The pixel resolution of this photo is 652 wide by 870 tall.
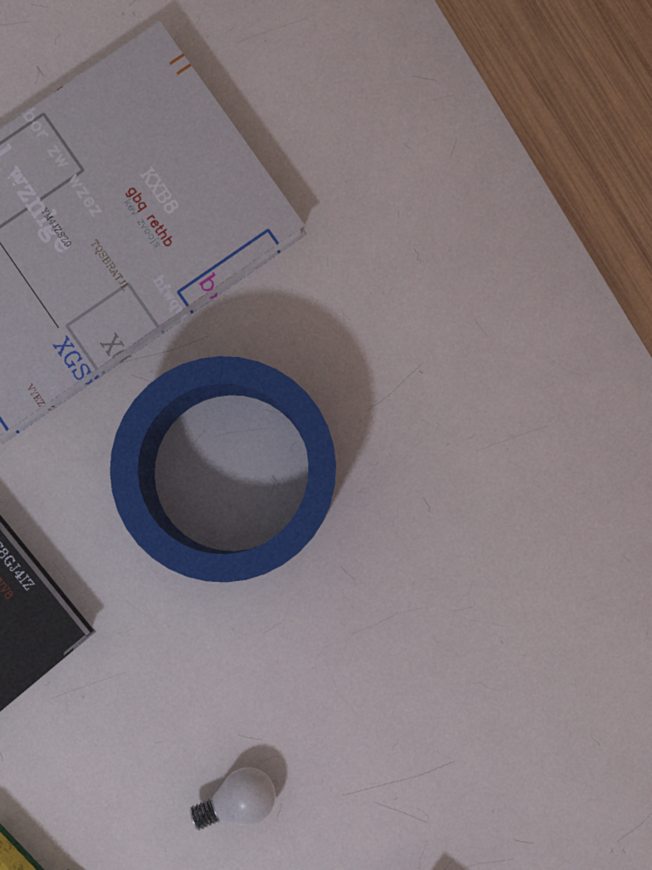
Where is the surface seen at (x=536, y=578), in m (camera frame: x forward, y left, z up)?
(0.531, -0.102, -0.069)

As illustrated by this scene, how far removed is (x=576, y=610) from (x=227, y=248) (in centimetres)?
24.2

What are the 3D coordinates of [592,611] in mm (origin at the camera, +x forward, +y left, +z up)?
(530, -129, -85)

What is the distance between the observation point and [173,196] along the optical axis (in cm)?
52.6

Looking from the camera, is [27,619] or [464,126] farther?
[464,126]

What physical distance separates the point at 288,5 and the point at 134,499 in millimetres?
262

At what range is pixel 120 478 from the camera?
1.599 ft

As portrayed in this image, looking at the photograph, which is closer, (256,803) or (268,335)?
(256,803)

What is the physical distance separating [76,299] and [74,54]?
130 mm

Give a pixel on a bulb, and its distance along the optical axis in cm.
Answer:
[237,800], 49.9 cm

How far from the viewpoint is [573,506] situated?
1.752ft

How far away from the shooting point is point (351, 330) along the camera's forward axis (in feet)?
1.774

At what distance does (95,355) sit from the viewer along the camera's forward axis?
52.1 cm

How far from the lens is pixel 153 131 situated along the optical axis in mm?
529

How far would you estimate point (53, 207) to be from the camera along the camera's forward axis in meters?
0.526

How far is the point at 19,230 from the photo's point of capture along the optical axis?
525 mm

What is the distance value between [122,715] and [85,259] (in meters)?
0.219

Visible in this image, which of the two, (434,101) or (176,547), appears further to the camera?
(434,101)
